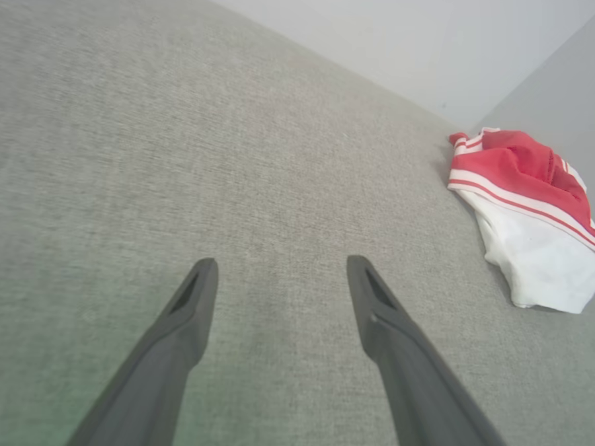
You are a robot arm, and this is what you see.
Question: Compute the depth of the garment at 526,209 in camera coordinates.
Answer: 27.9 cm.

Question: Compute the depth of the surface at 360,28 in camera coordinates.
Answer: 52.9 cm.

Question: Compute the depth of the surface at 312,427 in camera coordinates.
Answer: 13.5 cm.

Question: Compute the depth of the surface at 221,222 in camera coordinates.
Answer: 15.6 cm.

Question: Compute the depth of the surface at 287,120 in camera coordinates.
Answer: 22.3 cm.

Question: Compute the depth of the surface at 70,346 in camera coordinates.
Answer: 10.8 cm.

